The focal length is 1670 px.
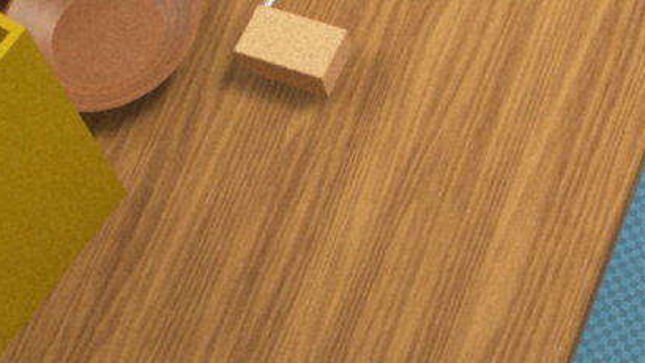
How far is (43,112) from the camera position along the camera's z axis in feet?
3.448

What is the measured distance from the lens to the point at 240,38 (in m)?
1.197

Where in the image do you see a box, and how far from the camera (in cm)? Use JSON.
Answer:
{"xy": [294, 49], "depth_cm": 118.4}

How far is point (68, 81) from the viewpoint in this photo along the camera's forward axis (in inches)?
48.53

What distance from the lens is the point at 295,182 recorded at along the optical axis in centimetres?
116.6
